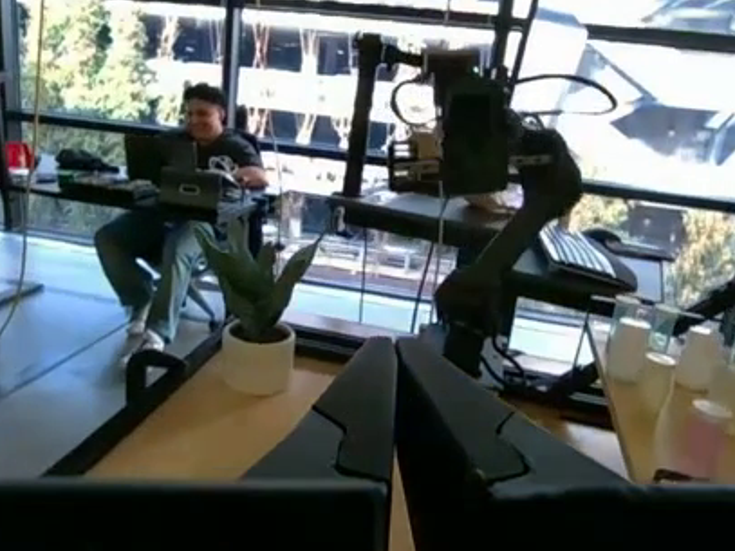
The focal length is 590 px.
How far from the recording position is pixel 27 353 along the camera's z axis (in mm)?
2519

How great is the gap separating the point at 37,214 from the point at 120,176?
1622 mm

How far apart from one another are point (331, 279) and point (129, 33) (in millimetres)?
1901

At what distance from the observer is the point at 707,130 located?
3241 millimetres

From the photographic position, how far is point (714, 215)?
11.021 feet

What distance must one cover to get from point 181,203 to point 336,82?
61.72 inches

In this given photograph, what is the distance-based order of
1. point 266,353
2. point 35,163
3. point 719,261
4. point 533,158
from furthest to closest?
point 719,261
point 35,163
point 266,353
point 533,158

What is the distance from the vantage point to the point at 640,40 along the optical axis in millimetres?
3150

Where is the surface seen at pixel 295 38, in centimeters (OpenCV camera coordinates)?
(-41.8, -135.3, 329.8)

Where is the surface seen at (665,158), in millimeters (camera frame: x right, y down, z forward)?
(1651, -654, 3307)

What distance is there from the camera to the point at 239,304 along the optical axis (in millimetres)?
761

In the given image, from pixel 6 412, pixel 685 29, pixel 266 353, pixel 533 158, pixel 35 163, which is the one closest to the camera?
pixel 533 158

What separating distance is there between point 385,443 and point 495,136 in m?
0.60

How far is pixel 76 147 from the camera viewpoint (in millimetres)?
3612

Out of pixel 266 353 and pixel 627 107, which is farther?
pixel 627 107

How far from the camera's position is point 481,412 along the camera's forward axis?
0.07 meters

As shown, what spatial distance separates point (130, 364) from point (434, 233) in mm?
764

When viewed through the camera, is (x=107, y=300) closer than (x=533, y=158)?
No

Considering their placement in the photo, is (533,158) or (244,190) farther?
(244,190)

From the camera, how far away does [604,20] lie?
314.7cm

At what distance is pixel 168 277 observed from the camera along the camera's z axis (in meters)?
2.54

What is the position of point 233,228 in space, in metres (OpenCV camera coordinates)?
(-0.185, -0.065, 0.798)

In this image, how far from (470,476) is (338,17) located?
3.52 meters
